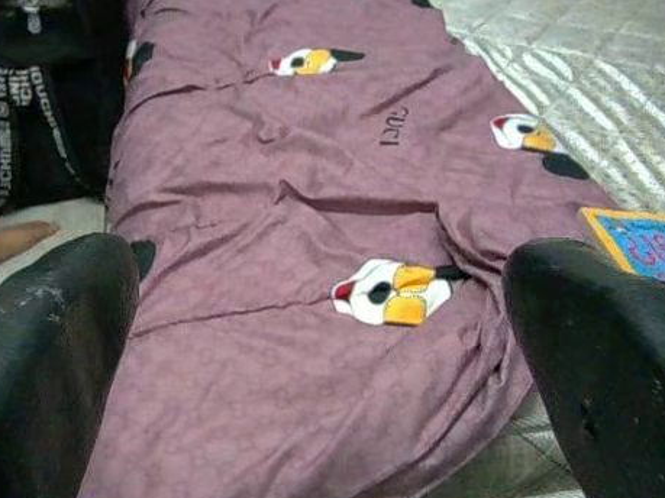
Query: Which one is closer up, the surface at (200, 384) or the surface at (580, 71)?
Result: the surface at (200, 384)
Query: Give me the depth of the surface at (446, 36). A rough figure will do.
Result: 0.85m
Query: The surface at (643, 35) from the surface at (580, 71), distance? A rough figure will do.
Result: 0.16m
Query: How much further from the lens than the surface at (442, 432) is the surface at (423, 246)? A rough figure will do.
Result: 0.14m
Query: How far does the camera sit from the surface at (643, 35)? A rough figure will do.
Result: 0.88m
